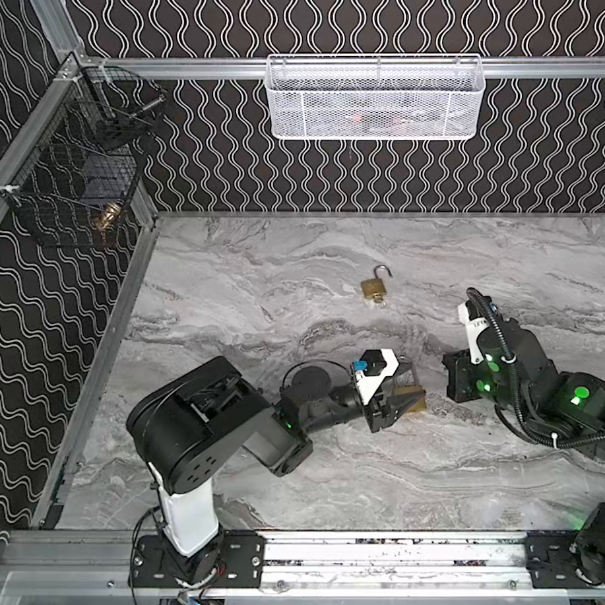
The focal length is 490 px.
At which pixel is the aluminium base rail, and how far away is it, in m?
(300, 569), 0.759 m
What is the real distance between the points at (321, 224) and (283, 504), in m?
0.64
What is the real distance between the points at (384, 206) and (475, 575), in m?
0.81
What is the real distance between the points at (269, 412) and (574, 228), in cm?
95.0
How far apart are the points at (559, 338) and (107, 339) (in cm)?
96.2
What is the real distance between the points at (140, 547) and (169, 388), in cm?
41.5
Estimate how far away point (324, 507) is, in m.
0.81
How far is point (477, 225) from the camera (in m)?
1.22
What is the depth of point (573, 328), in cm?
102.6
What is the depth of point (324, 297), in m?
1.08
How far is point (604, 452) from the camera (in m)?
0.53
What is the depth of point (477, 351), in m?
0.60
